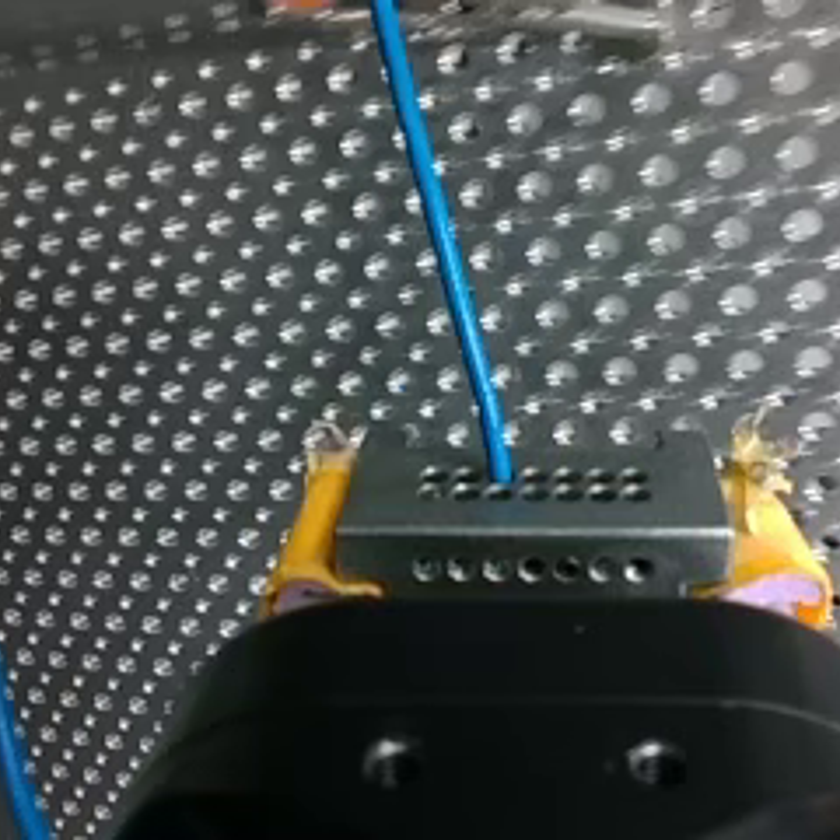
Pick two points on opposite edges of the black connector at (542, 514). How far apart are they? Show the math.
Actual size ≈ 4.1 cm
Edge pixels: (341, 514), (726, 514)
Size in the image = 726 - 341 = 385 px
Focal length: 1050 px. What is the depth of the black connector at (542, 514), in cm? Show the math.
Depth = focal length * actual size / size in the image = 1050 * 4.1 / 385 = 11.2 cm
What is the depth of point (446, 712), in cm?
7.8
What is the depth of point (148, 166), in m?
0.386
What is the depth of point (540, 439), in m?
0.354
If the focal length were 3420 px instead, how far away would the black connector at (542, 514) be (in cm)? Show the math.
Depth = focal length * actual size / size in the image = 3420 * 4.1 / 385 = 36.4 cm
